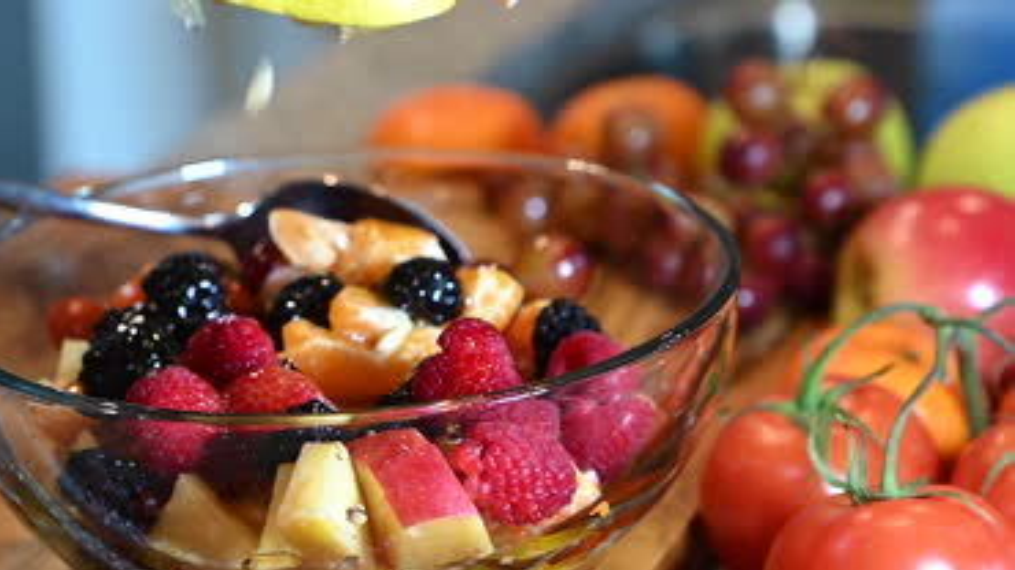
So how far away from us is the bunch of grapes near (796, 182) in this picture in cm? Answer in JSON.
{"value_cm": 99.9}
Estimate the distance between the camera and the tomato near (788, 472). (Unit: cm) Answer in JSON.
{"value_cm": 77.5}
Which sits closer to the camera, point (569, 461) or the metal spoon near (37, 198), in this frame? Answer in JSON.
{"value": "point (569, 461)"}
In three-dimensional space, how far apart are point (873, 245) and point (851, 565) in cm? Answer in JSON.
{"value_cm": 21.7}
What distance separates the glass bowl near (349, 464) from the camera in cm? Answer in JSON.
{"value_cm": 69.7}
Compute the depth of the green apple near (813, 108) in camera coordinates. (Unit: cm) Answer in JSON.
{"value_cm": 106.0}
